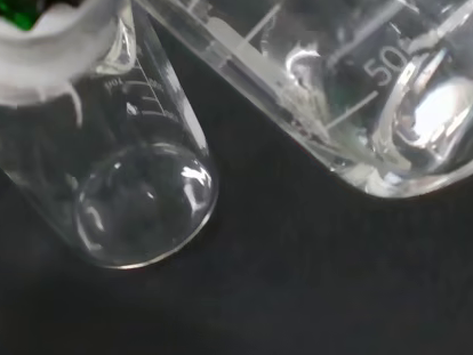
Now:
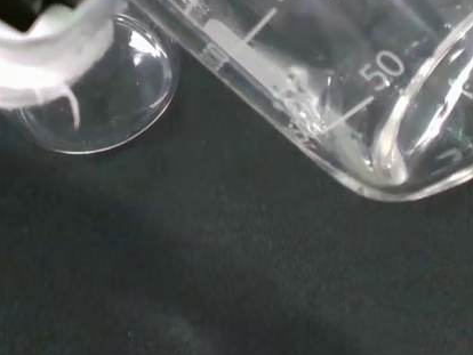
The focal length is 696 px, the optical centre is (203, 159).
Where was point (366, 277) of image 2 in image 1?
[415, 343]
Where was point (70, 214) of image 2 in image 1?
[125, 320]
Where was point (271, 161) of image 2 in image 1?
[308, 245]
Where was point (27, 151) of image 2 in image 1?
[87, 270]
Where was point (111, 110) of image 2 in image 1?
[158, 223]
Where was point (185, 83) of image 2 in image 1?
[223, 190]
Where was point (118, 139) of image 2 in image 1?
[166, 247]
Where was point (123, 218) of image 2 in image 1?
[174, 318]
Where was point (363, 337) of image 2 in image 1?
out of view
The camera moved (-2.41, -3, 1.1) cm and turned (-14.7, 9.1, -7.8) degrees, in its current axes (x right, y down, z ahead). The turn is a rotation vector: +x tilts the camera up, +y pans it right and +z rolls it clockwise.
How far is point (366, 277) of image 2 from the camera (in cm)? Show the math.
Match in image 1: (415, 343)
Lens distortion: small
Corrected for the turn = (415, 343) rotated by (14.7, -9.1, 7.8) degrees = (280, 175)
Shift in y = 175 - 277 = -102 px
Pixels from centre = 175 - 159 = 16 px
Depth = (focal length × move down - pixels from centre × move ahead) / shift = (696 × (-3) - 16 × 1.1) / (-102) = (-2088 - 17.6) / (-102) = -2105.6 / (-102) = 20.6 cm
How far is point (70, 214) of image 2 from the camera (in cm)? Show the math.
Match in image 1: (125, 320)
Lens distortion: small
Corrected for the turn = (125, 320) rotated by (14.7, -9.1, 7.8) degrees = (4, 121)
Shift in y = 121 - 214 = -93 px
Pixels from centre = 121 - 159 = -38 px
Depth = (focal length × move down - pixels from centre × move ahead) / shift = (696 × (-3) - (-38) × 1.1) / (-93) = (-2088 - (-41.8)) / (-93) = -2046.2 / (-93) = 22.0 cm
